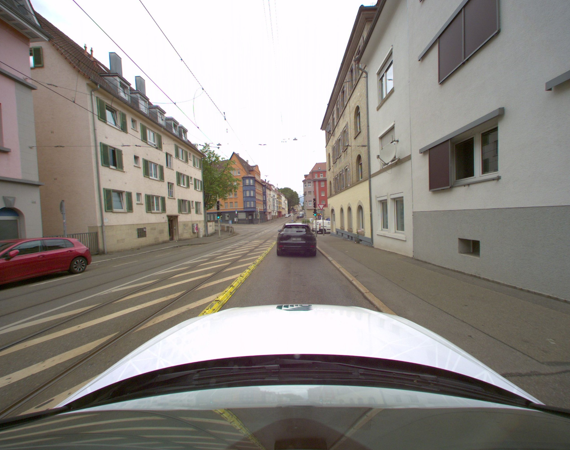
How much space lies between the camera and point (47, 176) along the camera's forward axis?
1380 centimetres

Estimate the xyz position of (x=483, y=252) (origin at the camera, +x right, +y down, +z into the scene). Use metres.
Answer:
(4.47, 0.62, 4.77)

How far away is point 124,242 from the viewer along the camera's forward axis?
16.0 meters

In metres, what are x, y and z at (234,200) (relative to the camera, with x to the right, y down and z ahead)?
(-15.58, -7.57, 67.68)

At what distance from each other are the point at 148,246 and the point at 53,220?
5.54m

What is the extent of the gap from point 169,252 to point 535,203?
15.9 metres

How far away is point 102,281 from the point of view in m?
6.64

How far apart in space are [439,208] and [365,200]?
6.83m

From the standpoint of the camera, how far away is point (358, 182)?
47.7 ft

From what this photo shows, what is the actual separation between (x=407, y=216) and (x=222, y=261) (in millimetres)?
7770

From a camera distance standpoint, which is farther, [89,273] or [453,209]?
[89,273]

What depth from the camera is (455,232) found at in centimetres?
560

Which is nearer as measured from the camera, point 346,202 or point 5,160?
point 5,160

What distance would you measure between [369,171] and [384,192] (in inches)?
81.4

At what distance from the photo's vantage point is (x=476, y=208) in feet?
16.1

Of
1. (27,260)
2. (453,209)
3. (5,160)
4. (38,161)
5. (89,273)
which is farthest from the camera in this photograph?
(38,161)

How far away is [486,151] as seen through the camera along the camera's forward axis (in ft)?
16.2

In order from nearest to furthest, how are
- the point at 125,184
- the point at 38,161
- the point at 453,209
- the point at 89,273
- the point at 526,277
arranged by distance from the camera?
the point at 526,277 < the point at 453,209 < the point at 89,273 < the point at 38,161 < the point at 125,184

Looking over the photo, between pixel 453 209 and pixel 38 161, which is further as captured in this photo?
pixel 38 161

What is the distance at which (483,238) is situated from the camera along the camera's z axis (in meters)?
4.74

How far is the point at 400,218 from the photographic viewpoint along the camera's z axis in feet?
31.6

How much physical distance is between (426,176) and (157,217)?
67.7 ft

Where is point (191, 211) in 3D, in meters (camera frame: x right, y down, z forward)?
(-11.17, -1.57, 26.53)
